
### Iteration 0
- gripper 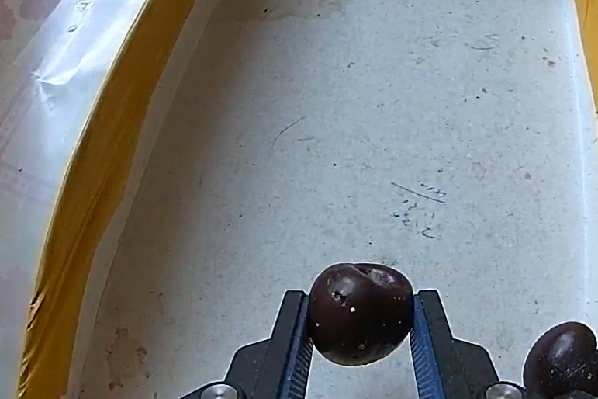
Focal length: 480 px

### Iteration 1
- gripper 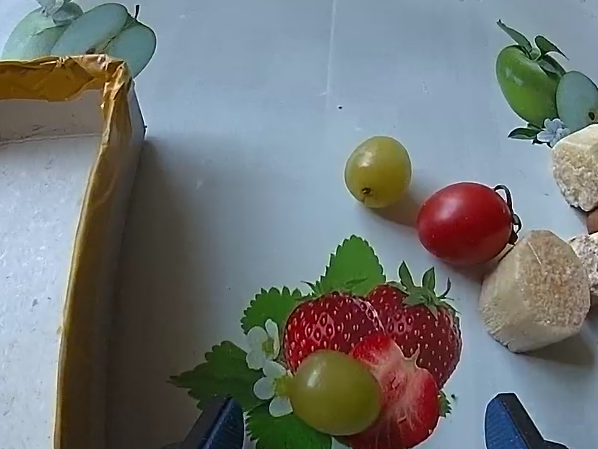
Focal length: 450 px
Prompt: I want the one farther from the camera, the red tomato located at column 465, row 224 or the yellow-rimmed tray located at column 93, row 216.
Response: The red tomato is the farther one.

